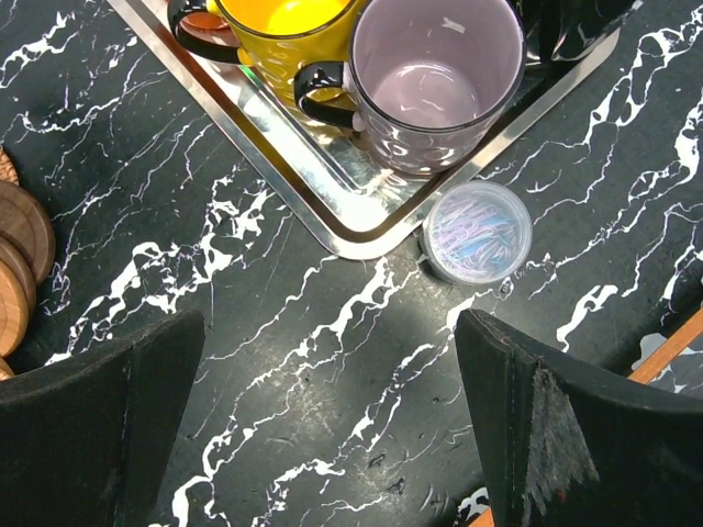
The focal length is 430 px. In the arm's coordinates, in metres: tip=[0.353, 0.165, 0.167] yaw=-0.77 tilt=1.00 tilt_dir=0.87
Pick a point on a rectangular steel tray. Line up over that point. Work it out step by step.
Rectangular steel tray: at (359, 208)
Where the gripper would land: (357, 317)
Gap right in the picture ≈ 0.001 m
Gap up in the picture ≈ 0.076 m
Picture right, in the arm's axes = (cos(yaw), sin(yaw)) = (cos(-0.77), sin(-0.77)) = (0.718, -0.696)
Picture up, in the arm's axes = (-sin(yaw), cos(yaw)) = (0.696, 0.718)
Move = gap right * picture right + gap up * picture up = 0.001 * (0.718, -0.696) + 0.076 * (0.696, 0.718) = (0.054, 0.054) m
Target = tip + move = (0.353, 0.165) + (0.054, 0.054) = (0.407, 0.219) m
Length of the move = sqrt(0.054^2 + 0.054^2) = 0.076 m
Lined up to begin with (within 0.02 m)? 0.076 >= 0.02, so no
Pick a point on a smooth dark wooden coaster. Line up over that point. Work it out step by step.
Smooth dark wooden coaster: at (25, 224)
Where the gripper would land: (357, 317)
Gap right in the picture ≈ -0.237 m
Gap up in the picture ≈ 0.066 m
Picture right, in the arm's axes = (cos(yaw), sin(yaw)) = (cos(-0.77), sin(-0.77)) = (0.718, -0.696)
Picture up, in the arm's axes = (-sin(yaw), cos(yaw)) = (0.696, 0.718)
Move = gap right * picture right + gap up * picture up = -0.237 * (0.718, -0.696) + 0.066 * (0.696, 0.718) = (-0.124, 0.212) m
Target = tip + move = (0.353, 0.165) + (-0.124, 0.212) = (0.229, 0.377) m
Length of the move = sqrt((-0.124)^2 + 0.212^2) = 0.246 m
Lined up to begin with (within 0.02 m)? 0.246 >= 0.02, so no
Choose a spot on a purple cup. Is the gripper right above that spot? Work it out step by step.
Purple cup: at (431, 76)
Where the gripper would land: (357, 317)
Gap right in the picture ≈ 0.051 m
Gap up in the picture ≈ 0.164 m
Picture right, in the arm's axes = (cos(yaw), sin(yaw)) = (cos(-0.77), sin(-0.77)) = (0.718, -0.696)
Picture up, in the arm's axes = (-sin(yaw), cos(yaw)) = (0.696, 0.718)
Move = gap right * picture right + gap up * picture up = 0.051 * (0.718, -0.696) + 0.164 * (0.696, 0.718) = (0.151, 0.082) m
Target = tip + move = (0.353, 0.165) + (0.151, 0.082) = (0.504, 0.247) m
Length of the move = sqrt(0.151^2 + 0.082^2) = 0.172 m
Lined up (within 0.02 m)? 0.172 >= 0.02, so no
